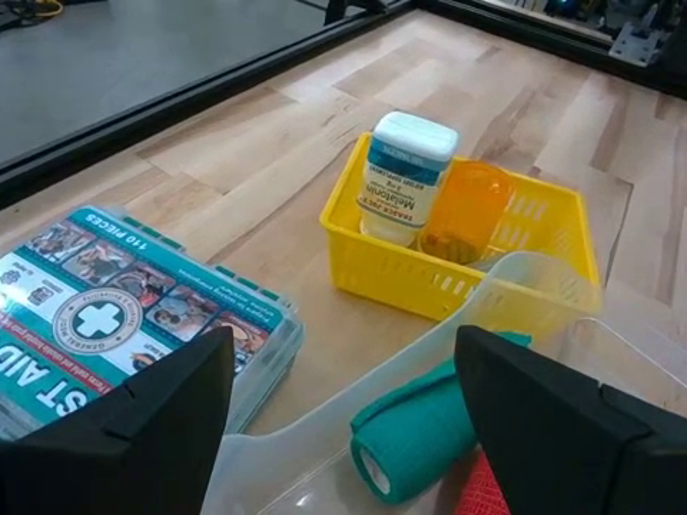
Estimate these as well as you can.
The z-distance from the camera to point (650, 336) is 0.311 meters.
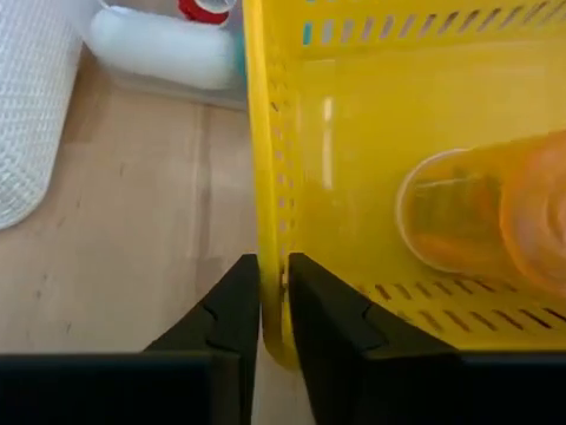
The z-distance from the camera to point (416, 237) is 0.159 meters.
